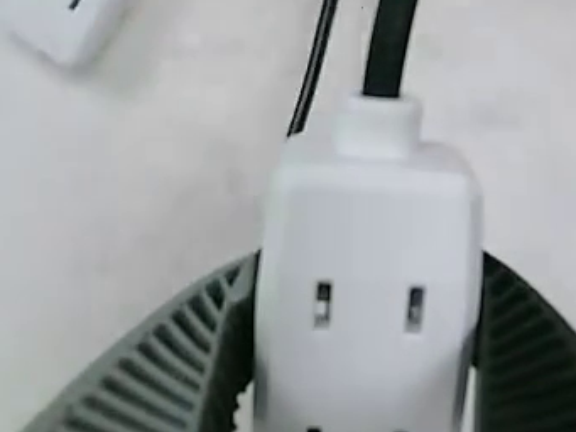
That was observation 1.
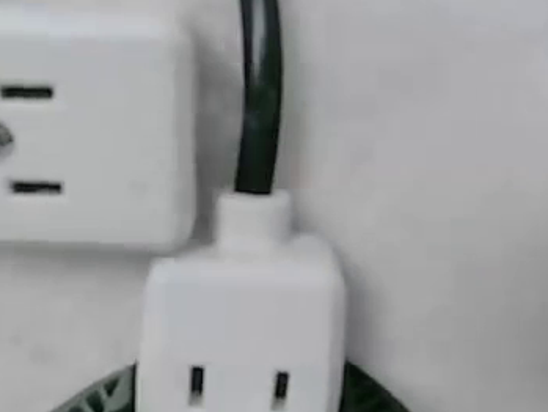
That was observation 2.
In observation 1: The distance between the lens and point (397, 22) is 0.104 m.
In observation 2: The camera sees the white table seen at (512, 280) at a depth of 0.122 m.
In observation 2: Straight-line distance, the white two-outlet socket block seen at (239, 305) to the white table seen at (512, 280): 0.050 m.
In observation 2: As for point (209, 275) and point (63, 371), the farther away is point (63, 371).
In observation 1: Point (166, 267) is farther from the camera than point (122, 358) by 0.153 m.
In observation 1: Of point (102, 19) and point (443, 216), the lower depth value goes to point (443, 216).
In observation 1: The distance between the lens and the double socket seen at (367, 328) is 0.107 m.
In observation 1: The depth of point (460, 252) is 0.104 m.
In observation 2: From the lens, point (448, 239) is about 0.119 m away.
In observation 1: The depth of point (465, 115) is 0.203 m.
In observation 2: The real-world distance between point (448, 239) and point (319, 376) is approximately 0.034 m.
